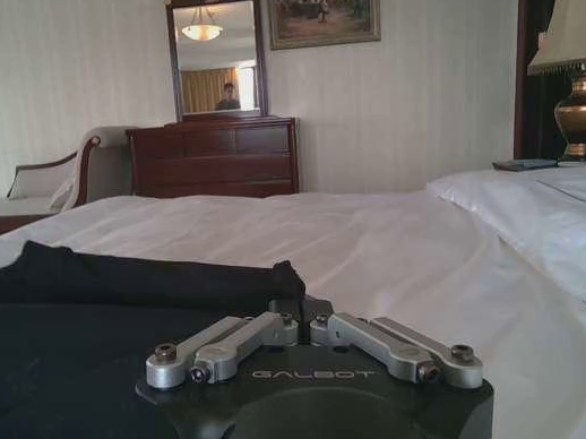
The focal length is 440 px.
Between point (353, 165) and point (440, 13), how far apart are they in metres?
1.246

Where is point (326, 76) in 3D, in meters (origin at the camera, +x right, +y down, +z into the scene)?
(0.247, -1.071, 3.284)

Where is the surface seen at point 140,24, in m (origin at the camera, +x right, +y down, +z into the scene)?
(-1.164, -1.494, 3.281)

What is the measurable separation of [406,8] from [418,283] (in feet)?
10.029

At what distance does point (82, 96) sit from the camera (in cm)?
343.4

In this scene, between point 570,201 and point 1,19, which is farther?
point 1,19

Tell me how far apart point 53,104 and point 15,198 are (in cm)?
82.0

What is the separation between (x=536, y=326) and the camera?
50.4 cm

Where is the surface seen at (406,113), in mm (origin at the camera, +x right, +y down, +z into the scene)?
(845, -791, 3305)

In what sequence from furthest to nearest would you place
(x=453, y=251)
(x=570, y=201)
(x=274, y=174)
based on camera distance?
(x=274, y=174), (x=570, y=201), (x=453, y=251)

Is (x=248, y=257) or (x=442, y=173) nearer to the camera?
(x=248, y=257)

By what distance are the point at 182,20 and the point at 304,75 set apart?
0.998m

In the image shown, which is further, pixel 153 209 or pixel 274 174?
pixel 274 174

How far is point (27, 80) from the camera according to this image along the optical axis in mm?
3432

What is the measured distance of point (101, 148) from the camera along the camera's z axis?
2.808m

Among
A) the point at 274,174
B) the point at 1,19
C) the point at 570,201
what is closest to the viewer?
the point at 570,201

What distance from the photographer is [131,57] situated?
334.1cm

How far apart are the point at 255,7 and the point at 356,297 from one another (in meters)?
3.084

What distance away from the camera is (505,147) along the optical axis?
3305mm

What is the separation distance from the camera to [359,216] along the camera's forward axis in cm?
104.6

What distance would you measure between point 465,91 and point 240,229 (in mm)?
2800

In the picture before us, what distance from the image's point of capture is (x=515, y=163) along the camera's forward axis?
202.0 centimetres

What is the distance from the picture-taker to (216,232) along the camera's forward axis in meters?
0.975
